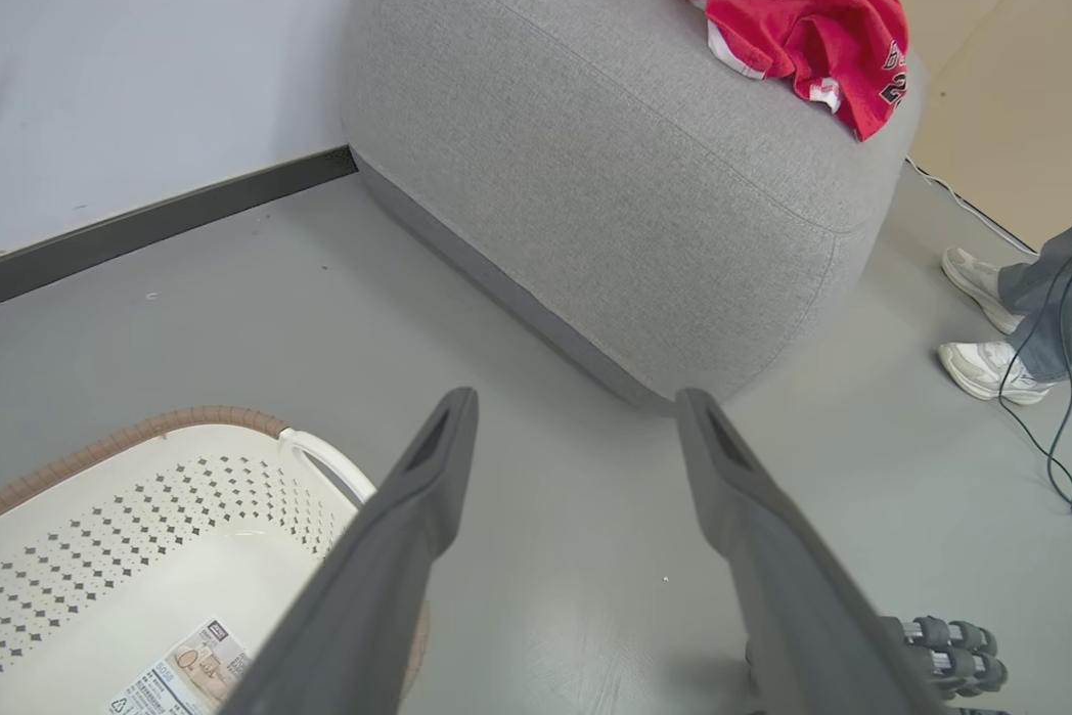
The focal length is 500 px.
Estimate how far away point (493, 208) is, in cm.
48.8
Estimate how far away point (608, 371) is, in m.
0.574
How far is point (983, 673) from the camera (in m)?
0.337
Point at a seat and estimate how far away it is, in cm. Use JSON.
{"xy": [609, 183], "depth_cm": 41.1}
